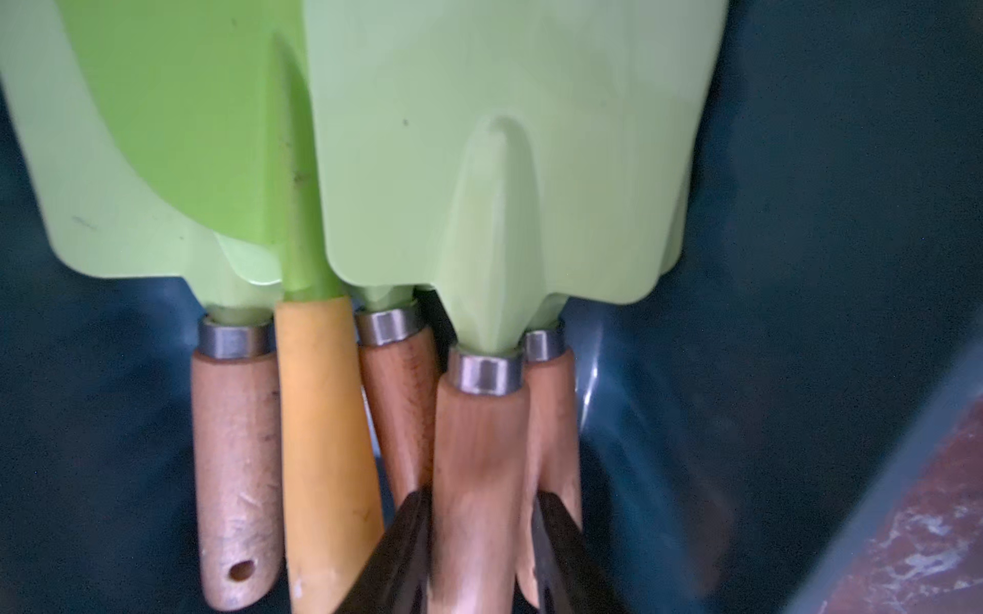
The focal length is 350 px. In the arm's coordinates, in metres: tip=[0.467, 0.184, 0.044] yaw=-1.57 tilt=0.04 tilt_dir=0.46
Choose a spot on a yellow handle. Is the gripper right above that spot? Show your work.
Yellow handle: pixel (333, 504)
Going straight down, the gripper lands at: (482, 506)
Offset right in the picture ≈ -0.036 m
Offset up in the picture ≈ 0.012 m
Picture right, in the arm's axes = (cos(yaw), sin(yaw)) = (cos(-1.57), sin(-1.57)) = (0.001, -1.000)
Picture up, in the arm's axes = (-sin(yaw), cos(yaw)) = (1.000, 0.001)
Move = offset right × picture right + offset up × picture up = -0.036 × (0.001, -1.000) + 0.012 × (1.000, 0.001) = (0.012, 0.036) m
Target = tip + move = (0.467, 0.184) + (0.012, 0.036) = (0.479, 0.220) m
Length of the move = √(0.012² + 0.036²) = 0.038 m
Lined up (within 0.02 m)? 0.038 ≥ 0.02, so no
